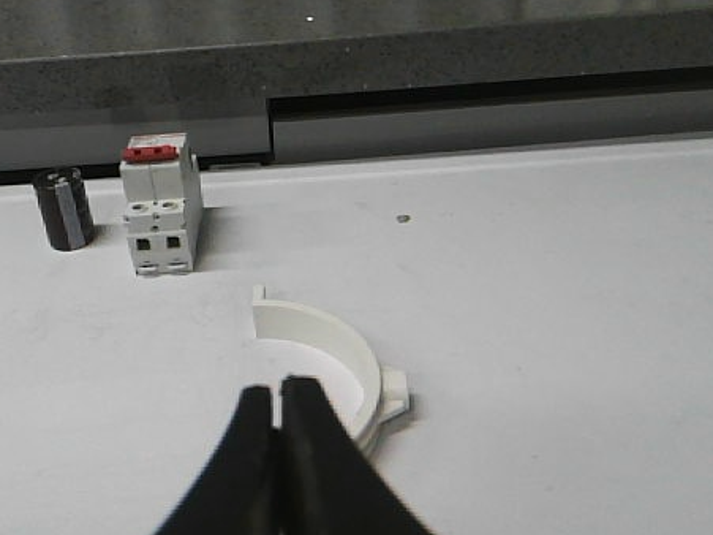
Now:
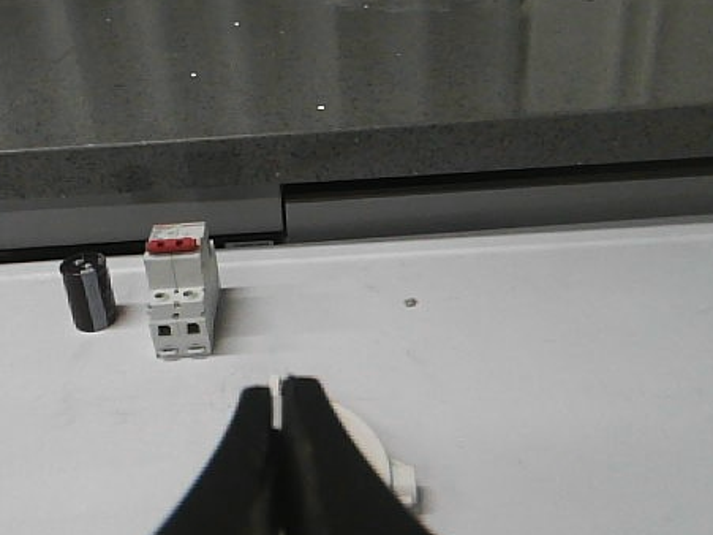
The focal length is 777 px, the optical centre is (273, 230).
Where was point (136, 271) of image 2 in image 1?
[115, 193]
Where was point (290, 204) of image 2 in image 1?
[277, 123]
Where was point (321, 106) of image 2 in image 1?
[310, 18]
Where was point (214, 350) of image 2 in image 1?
[196, 267]
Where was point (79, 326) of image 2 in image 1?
[55, 245]
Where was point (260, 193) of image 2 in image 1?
[245, 111]
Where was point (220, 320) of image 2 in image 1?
[203, 238]
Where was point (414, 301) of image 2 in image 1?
[407, 217]
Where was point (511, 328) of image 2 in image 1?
[508, 241]
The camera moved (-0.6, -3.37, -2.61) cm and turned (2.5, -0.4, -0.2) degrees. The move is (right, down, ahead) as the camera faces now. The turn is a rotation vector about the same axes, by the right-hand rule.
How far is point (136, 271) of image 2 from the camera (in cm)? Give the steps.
In image 1: (115, 193)
Lens distortion: small
With the camera's turn undone = (115, 193) rotated by (-2.5, 0.4, 0.2) degrees = (121, 226)
Shift in y = 226 - 271 = -45 px
Pixels from centre = 226 - 230 = -4 px
Depth = (focal length * move down - pixels from centre * move ahead) / shift = (777 * (-3.37) - (-4) * (-2.61)) / (-45) = (-2618.49 - 10.44) / (-45) = -2628.93 / (-45) = 58.4 cm
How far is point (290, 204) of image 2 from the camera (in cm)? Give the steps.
In image 1: (277, 123)
Lens distortion: small
With the camera's turn undone = (277, 123) rotated by (-2.5, 0.4, 0.2) degrees = (283, 157)
Shift in y = 157 - 204 = -47 px
Pixels from centre = 157 - 230 = -73 px
Depth = (focal length * move down - pixels from centre * move ahead) / shift = (777 * (-3.37) - (-73) * (-2.61)) / (-47) = (-2618.49 - 190.53) / (-47) = -2809.02 / (-47) = 59.8 cm
